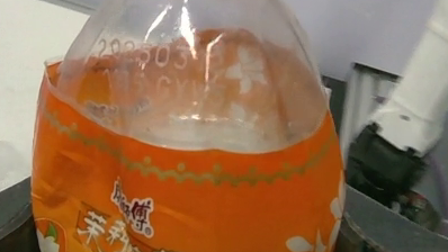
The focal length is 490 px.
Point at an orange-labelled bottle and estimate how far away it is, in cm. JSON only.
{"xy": [186, 204], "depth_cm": 7.1}
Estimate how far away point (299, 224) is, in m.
0.075
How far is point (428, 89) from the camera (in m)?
0.493
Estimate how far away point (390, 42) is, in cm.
82.6
